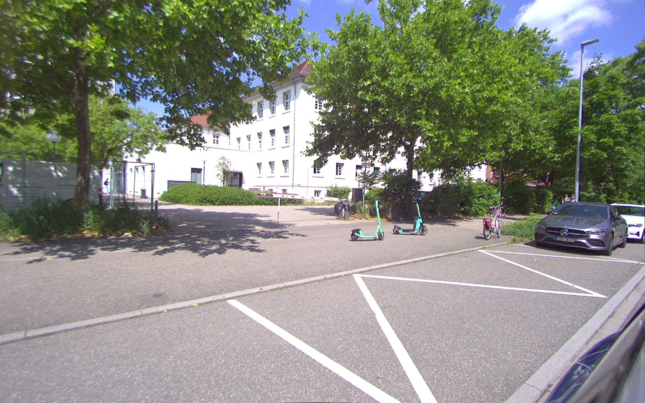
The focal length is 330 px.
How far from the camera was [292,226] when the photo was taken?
11.7m

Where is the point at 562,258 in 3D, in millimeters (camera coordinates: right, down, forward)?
(6053, 1458, 8271)

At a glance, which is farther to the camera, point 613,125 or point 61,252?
point 613,125

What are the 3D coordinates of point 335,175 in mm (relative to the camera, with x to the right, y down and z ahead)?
(1717, -2128, 33831)

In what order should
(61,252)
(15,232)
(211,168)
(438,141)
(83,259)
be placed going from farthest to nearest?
1. (211,168)
2. (438,141)
3. (15,232)
4. (61,252)
5. (83,259)

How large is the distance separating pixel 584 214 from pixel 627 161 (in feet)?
29.0

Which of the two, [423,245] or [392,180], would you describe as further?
[392,180]

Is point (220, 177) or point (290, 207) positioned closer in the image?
point (290, 207)

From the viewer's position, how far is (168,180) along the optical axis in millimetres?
28661

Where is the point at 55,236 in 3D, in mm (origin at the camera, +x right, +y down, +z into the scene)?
(-6005, 850, 7640)

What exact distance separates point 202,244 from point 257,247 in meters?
1.31

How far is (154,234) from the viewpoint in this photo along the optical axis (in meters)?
8.66

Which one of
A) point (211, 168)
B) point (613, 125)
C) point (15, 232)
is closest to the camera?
point (15, 232)

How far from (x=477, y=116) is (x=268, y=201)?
16.1 metres

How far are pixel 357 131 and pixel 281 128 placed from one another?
17909 millimetres

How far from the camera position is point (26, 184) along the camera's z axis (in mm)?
10357

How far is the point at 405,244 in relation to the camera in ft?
29.3

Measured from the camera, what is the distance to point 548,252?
908cm

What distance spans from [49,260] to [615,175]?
22797 millimetres

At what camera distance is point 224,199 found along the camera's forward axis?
23.4 meters

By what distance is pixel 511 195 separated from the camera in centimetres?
2435

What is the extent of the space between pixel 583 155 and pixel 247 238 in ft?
56.4

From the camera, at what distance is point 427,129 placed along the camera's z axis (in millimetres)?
12428
